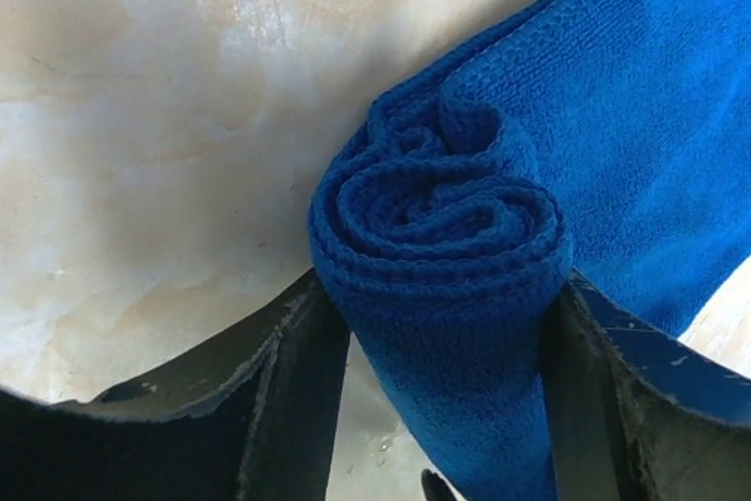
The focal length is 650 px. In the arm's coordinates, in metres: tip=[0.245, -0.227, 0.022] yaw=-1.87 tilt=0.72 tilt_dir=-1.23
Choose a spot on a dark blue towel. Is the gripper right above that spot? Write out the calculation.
Dark blue towel: pixel (597, 147)
Where the gripper would land: (438, 269)
Gap right in the picture: about 0.056 m
Gap up in the picture: about 0.015 m
Picture right, in the arm's axes = (cos(yaw), sin(yaw)) = (cos(-1.87), sin(-1.87)) = (-0.295, -0.956)
Picture up, in the arm's axes = (-sin(yaw), cos(yaw)) = (0.956, -0.295)
Move = gap right * picture right + gap up * picture up = 0.056 * (-0.295, -0.956) + 0.015 * (0.956, -0.295) = (-0.002, -0.058) m
Goal = tip + move = (0.245, -0.227) + (-0.002, -0.058) = (0.243, -0.285) m
Length of the move = sqrt((-0.002)^2 + (-0.058)^2) = 0.058 m
Lined up (within 0.02 m)? 0.058 >= 0.02, so no
